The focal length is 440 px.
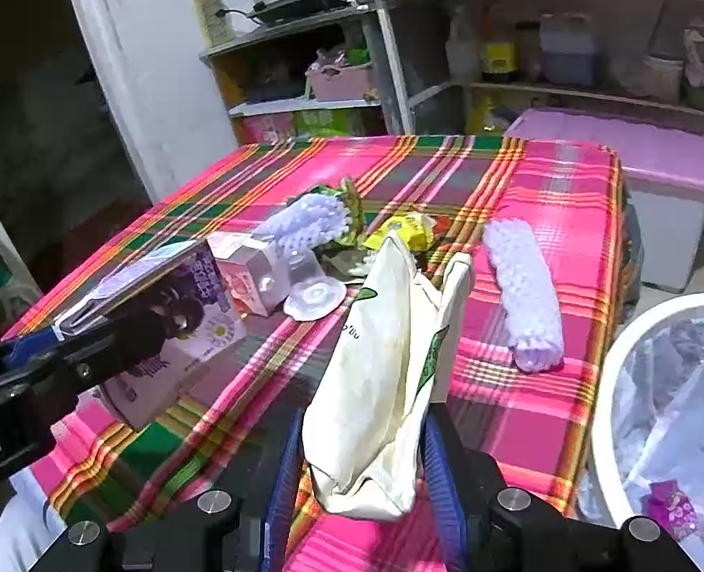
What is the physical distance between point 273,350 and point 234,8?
5.244ft

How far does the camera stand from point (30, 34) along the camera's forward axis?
7.095 feet

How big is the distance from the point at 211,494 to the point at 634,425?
0.375 metres

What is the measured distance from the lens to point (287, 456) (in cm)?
9.5

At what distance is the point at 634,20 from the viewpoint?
35.81 inches

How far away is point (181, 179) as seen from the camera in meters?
1.483

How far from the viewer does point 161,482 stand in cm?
22.3

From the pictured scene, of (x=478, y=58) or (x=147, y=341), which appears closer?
(x=147, y=341)

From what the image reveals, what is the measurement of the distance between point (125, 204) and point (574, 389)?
2.617 m

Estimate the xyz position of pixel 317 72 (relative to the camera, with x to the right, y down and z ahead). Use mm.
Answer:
(-100, -618, 1171)

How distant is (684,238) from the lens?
775 millimetres

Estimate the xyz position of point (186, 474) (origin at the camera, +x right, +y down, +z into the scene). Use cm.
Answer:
(-9.7, 10.8, 22.7)

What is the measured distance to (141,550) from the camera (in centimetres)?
6.3

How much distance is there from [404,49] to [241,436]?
1.133 m

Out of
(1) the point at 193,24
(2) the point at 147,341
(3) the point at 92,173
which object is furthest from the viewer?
(3) the point at 92,173

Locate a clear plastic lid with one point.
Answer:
(315, 296)

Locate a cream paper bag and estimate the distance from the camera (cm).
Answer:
(383,393), 11.6 cm

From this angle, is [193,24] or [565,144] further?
[193,24]

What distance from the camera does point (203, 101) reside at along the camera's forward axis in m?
1.437
